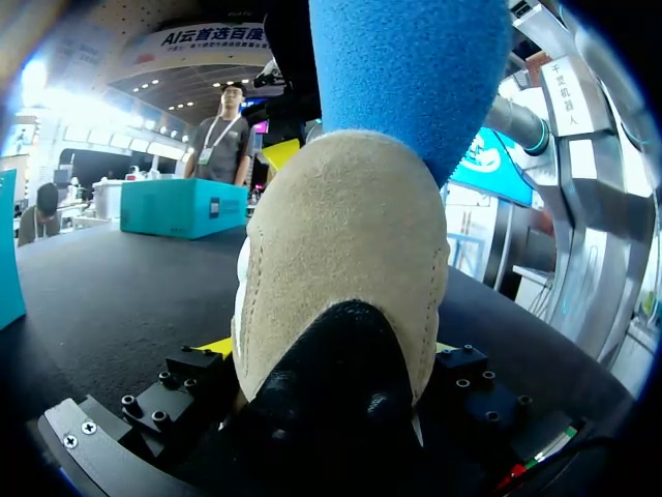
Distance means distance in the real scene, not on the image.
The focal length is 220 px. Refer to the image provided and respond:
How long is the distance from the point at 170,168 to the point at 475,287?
23.441 ft

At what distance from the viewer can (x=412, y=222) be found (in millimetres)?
61

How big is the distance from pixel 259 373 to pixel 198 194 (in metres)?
0.489

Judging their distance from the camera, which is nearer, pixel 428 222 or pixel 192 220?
pixel 428 222

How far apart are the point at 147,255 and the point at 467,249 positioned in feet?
10.850

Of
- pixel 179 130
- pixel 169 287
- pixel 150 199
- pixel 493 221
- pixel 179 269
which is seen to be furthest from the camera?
pixel 179 130

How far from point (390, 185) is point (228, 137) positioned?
154.6cm

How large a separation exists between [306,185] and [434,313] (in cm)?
5.6

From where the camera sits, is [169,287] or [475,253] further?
[475,253]

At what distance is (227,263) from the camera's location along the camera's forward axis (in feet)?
1.043

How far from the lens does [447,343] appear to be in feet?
0.551

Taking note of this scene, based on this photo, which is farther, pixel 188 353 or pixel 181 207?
pixel 181 207

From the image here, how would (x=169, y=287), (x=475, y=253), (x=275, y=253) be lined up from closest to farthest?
(x=275, y=253)
(x=169, y=287)
(x=475, y=253)

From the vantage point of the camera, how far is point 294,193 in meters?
0.062

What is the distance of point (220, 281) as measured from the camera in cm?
24.8

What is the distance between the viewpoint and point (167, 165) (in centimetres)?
474.7

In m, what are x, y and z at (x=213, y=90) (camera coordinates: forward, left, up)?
(4.728, 3.622, 5.107)

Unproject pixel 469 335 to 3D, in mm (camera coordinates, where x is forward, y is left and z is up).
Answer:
(180, -144, -85)

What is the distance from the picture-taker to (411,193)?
61 millimetres

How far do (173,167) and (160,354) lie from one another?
700.6 centimetres

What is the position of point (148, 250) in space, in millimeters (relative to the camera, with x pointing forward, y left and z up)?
(305, 336, 6)

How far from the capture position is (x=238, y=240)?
0.489 m

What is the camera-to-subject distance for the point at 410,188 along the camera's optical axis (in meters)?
0.061
